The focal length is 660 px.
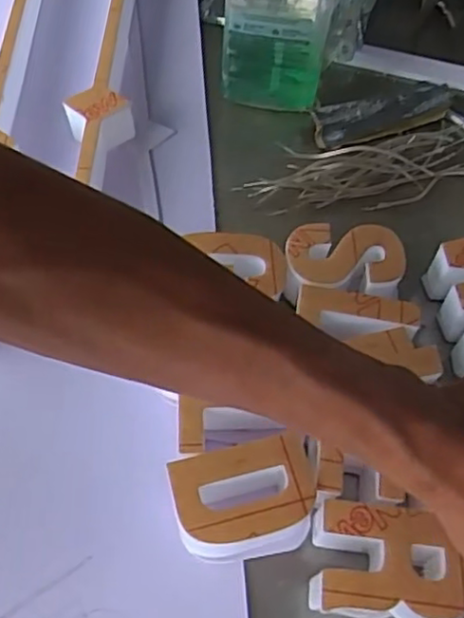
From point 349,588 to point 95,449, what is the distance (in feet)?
0.59

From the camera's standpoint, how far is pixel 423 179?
0.58 metres

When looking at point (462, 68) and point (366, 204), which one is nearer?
point (366, 204)

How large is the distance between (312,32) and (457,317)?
257 millimetres

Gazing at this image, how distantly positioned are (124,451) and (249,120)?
330mm

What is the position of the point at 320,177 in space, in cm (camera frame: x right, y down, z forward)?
(7.5, -11.2, 55.5)

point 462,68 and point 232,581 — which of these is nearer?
point 232,581

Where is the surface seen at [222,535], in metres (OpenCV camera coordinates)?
(-0.006, 0.126, 0.382)

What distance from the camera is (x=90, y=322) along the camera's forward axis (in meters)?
0.26

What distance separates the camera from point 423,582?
1.248ft

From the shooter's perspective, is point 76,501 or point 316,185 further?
point 316,185

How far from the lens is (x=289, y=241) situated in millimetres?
488

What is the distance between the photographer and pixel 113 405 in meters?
0.46

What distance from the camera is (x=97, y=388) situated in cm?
46.7

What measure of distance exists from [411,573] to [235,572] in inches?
4.00

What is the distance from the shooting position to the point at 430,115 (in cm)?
61.4

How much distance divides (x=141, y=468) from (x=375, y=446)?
21.0 centimetres

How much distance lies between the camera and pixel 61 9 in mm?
753

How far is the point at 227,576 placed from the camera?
1.350 feet

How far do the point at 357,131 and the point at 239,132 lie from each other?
4.27 inches

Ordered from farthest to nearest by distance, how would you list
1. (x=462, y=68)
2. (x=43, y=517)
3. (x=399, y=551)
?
(x=462, y=68) → (x=43, y=517) → (x=399, y=551)

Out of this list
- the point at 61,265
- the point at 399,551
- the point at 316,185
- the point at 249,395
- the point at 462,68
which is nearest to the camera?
the point at 61,265

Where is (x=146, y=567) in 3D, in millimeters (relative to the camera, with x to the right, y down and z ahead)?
(-52, 156, 414)
